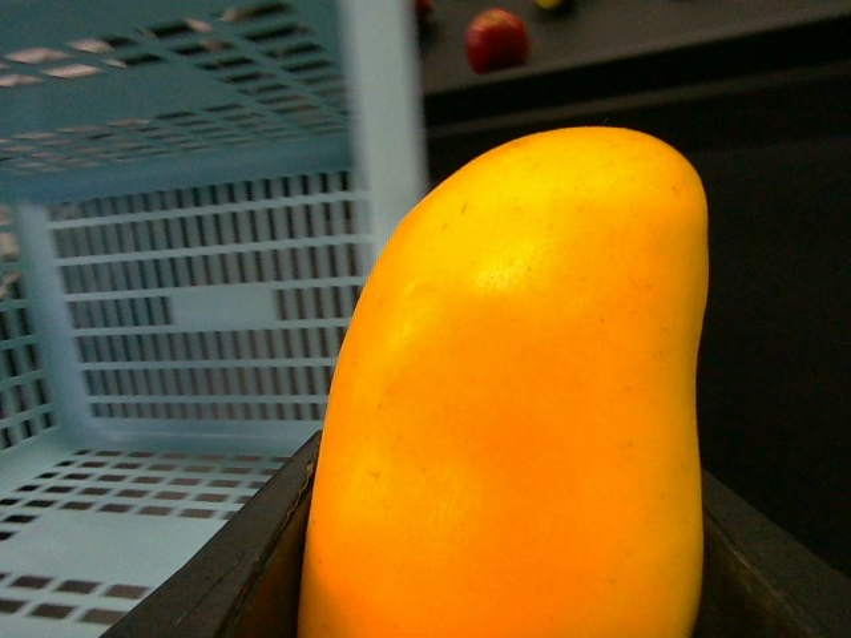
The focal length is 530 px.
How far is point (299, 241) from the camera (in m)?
0.35
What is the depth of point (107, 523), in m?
0.32
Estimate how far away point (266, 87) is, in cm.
22.3
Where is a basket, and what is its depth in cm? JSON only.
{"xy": [200, 266], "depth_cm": 36.7}
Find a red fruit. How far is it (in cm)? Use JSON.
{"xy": [495, 39], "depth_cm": 74.9}
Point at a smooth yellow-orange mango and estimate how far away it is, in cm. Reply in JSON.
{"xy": [519, 398], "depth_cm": 6.5}
